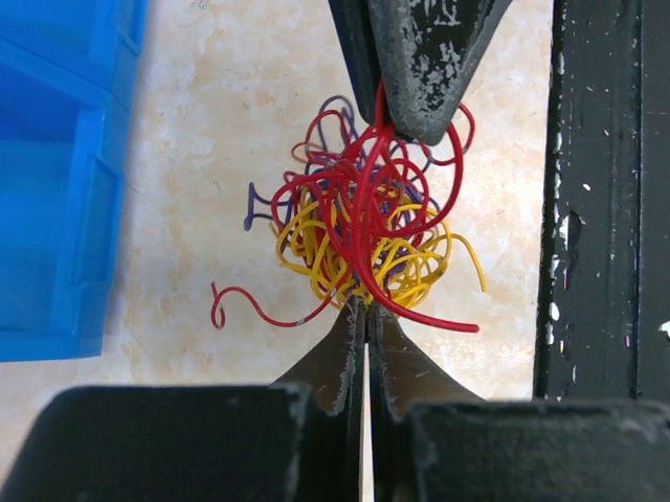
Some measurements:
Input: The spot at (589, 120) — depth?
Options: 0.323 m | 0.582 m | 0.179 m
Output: 0.323 m
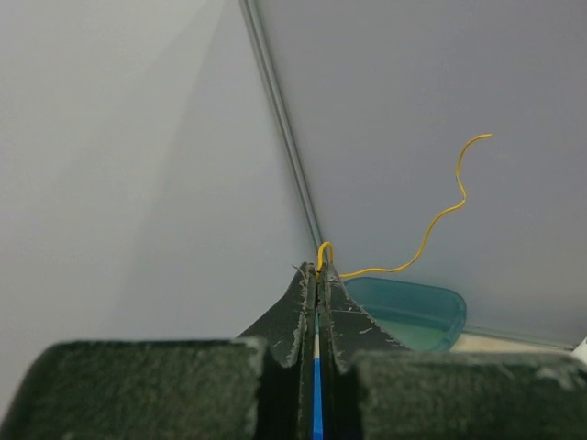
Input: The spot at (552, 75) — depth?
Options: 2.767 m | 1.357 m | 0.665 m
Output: 0.665 m
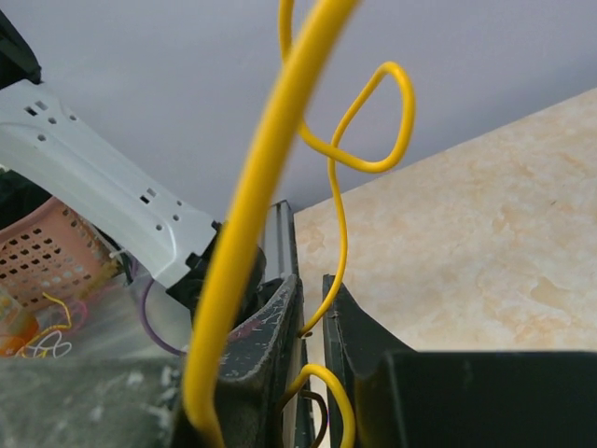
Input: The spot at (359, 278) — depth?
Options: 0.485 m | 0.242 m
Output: 0.485 m
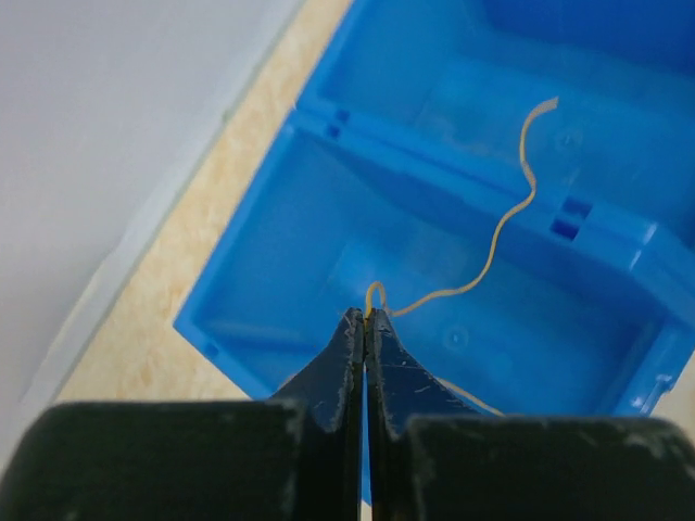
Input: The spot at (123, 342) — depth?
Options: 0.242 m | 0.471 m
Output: 0.471 m
